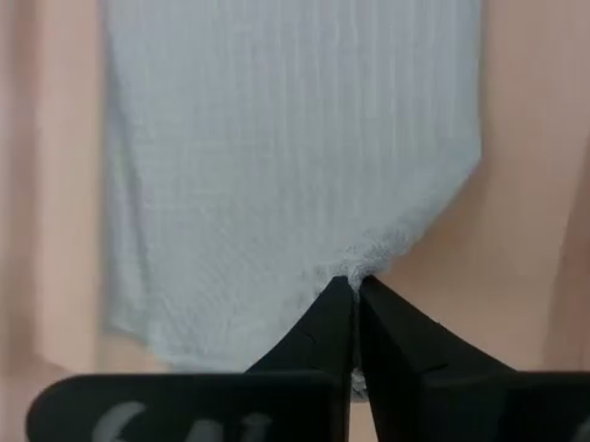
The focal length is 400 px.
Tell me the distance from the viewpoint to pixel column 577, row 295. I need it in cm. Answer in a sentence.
Pixel column 577, row 295 has a depth from the camera of 13.1 centimetres.
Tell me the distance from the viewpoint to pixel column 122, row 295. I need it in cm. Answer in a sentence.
Pixel column 122, row 295 has a depth from the camera of 21.8 centimetres.
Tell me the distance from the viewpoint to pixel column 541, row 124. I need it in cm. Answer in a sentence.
Pixel column 541, row 124 has a depth from the camera of 12.9 centimetres.
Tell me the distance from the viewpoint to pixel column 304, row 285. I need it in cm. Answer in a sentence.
Pixel column 304, row 285 has a depth from the camera of 17.2 centimetres.
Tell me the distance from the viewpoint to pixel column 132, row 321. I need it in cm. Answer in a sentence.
Pixel column 132, row 321 has a depth from the camera of 21.8 centimetres.
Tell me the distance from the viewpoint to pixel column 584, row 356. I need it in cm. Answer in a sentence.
Pixel column 584, row 356 has a depth from the camera of 13.2 centimetres.
